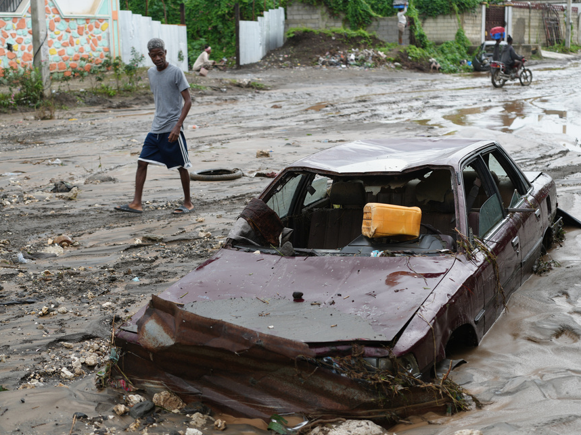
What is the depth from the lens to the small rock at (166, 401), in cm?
438.1
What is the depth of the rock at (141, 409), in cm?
429.6
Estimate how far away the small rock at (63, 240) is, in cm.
800.7
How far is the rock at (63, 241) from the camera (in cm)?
800.7
